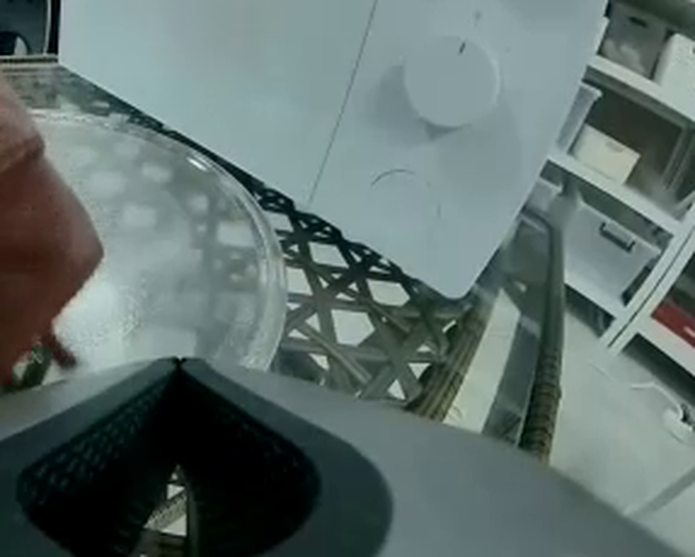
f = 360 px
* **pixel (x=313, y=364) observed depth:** 17.1 cm
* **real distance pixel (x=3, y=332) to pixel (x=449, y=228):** 18.5 cm
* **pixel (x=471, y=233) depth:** 18.0 cm
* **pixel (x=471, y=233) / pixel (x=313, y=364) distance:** 9.2 cm
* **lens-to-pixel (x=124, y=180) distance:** 19.5 cm
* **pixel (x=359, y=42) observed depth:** 16.1 cm
